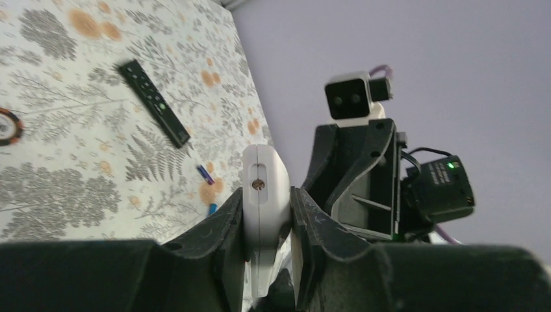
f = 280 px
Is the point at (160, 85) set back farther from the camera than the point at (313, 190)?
yes
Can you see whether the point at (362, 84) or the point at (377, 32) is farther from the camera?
The point at (377, 32) is deeper.
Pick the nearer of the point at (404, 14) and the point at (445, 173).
The nearer one is the point at (445, 173).
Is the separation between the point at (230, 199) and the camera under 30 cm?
yes
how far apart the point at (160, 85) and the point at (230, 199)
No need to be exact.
Around 43 cm, point to point.
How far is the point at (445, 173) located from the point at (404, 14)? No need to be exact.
Just about 59 cm.
